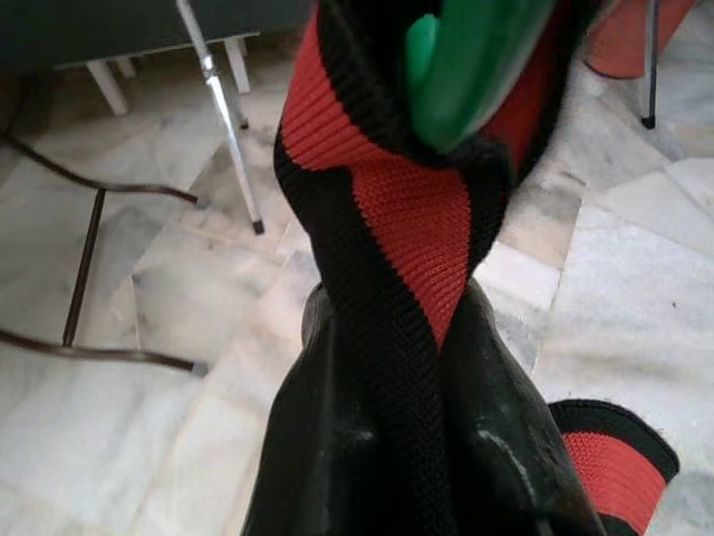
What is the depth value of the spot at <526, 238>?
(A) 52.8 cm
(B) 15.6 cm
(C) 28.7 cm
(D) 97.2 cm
D
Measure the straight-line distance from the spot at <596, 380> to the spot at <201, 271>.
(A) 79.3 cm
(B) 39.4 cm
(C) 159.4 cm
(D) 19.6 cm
A
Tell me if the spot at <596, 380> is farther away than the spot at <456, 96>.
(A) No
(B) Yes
B
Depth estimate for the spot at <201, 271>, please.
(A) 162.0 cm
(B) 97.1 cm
B
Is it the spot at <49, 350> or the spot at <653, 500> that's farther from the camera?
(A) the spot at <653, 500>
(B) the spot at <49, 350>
B
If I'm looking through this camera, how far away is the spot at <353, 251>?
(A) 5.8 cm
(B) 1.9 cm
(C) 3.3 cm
A
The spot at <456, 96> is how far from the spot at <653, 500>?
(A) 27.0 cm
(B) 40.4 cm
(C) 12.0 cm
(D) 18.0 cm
D
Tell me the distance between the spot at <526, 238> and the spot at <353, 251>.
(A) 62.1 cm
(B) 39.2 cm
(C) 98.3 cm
C
